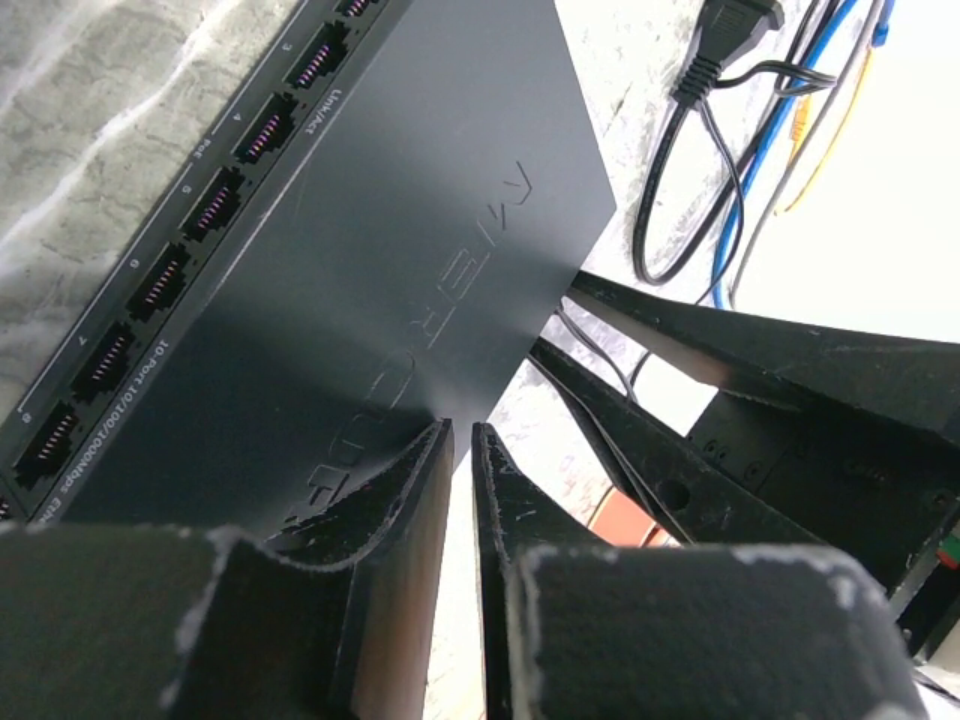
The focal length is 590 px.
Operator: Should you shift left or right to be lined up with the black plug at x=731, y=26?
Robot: Right, judging by the image.
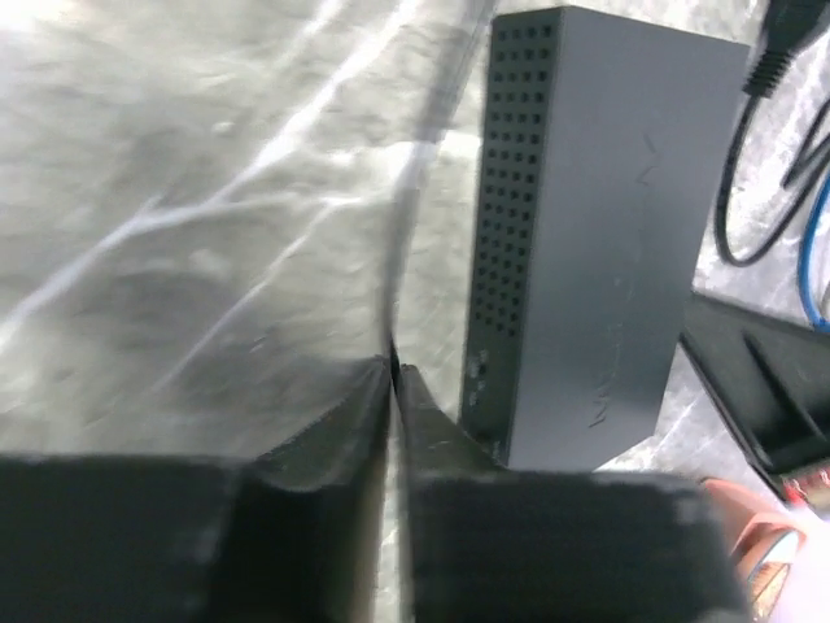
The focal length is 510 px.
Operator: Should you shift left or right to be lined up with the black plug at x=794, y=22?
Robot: Right, judging by the image.
